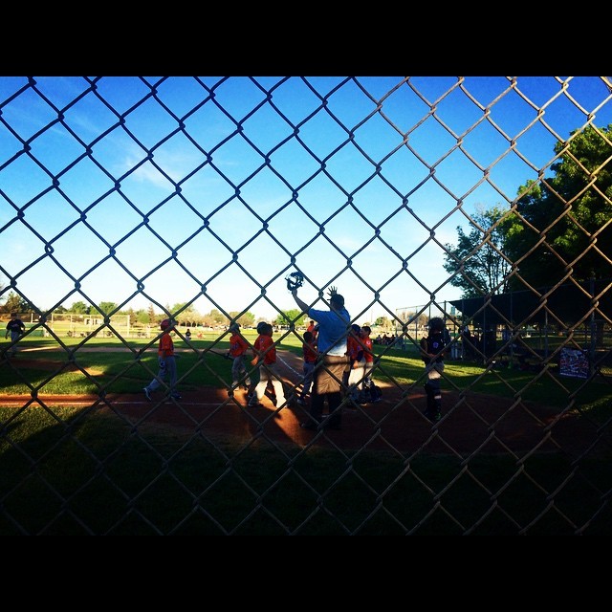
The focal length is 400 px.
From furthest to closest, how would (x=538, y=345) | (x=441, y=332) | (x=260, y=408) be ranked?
(x=538, y=345) > (x=260, y=408) > (x=441, y=332)

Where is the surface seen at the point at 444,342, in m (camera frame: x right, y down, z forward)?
(2.82, 0.75, 8.14)

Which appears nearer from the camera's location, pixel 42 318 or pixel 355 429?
pixel 42 318

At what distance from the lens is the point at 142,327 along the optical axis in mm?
44812

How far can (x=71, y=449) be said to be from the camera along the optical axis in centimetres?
529

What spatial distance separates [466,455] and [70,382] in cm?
1133

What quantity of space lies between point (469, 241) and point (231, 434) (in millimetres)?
25720

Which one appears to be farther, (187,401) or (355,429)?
(187,401)

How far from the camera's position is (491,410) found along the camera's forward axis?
883 centimetres

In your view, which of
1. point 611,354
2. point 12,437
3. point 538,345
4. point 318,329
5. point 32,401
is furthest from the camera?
point 538,345

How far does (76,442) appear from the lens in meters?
1.37

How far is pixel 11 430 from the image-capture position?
601cm

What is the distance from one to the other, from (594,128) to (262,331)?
7.53 meters

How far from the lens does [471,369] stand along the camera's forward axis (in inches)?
682

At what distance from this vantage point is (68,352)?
52.9 inches

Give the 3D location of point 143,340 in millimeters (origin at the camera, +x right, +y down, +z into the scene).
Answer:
(-15384, 3313, 37875)

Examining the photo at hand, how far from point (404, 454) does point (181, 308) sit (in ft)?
16.8

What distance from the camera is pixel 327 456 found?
206 inches

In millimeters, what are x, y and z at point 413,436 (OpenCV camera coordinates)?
(1831, 2222, 6793)

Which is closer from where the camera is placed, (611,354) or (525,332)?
(611,354)

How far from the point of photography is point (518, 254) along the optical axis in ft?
76.0

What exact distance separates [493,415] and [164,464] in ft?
27.4

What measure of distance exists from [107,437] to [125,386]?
591cm
